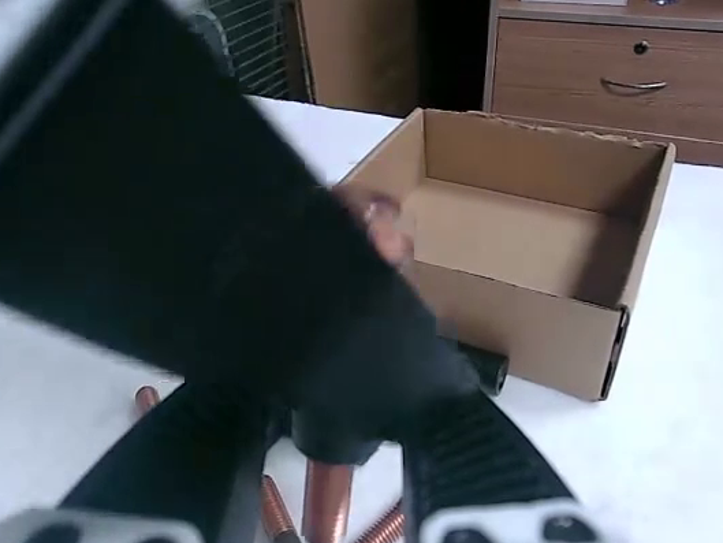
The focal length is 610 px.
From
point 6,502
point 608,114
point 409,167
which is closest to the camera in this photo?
point 6,502

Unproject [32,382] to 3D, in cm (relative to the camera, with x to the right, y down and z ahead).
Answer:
(-15.4, 5.2, 29.1)

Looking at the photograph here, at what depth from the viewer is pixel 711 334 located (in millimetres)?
294

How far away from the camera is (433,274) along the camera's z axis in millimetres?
267

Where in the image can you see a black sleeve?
(351, 406)

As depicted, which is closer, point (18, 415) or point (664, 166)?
point (18, 415)

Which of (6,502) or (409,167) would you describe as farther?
(409,167)

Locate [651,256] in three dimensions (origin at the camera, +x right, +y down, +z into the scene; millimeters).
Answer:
(161, -8, 344)

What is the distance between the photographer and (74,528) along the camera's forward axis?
0.075 m

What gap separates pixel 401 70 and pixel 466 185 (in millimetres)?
1090

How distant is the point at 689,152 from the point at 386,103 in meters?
0.639

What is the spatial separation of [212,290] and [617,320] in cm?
20.7

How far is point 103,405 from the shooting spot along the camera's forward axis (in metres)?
0.278

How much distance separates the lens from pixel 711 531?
21.8cm

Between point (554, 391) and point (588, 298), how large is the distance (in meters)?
0.067

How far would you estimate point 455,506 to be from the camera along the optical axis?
83 millimetres

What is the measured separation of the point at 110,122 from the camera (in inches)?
2.01

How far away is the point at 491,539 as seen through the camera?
0.076 metres
